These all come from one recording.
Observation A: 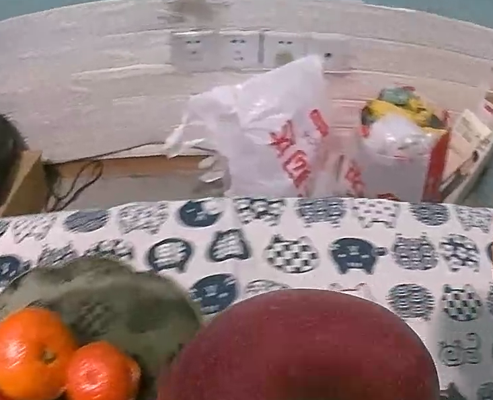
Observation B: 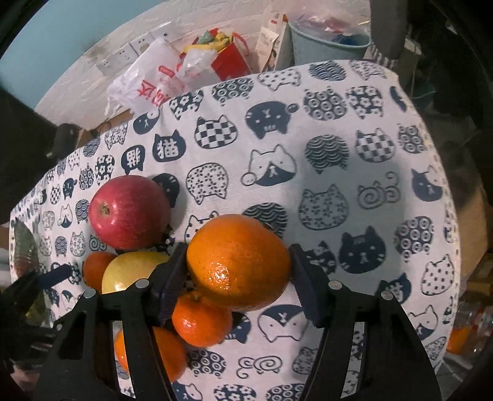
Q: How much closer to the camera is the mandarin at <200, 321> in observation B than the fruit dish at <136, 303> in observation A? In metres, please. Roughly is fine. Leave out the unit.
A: 0.15
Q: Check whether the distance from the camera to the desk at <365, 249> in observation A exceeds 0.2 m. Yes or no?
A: yes
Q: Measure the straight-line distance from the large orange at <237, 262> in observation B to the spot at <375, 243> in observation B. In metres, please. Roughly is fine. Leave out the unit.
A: 0.11
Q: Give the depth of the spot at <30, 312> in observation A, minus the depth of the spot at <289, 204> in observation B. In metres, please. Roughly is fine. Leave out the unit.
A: 0.08
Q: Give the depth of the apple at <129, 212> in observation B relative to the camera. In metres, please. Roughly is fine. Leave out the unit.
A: 0.13
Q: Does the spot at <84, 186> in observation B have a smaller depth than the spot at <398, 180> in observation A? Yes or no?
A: yes
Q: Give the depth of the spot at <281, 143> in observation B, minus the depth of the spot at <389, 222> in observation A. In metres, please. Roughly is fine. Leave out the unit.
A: -0.18
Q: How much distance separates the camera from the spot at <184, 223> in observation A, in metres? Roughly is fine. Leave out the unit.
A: 0.33
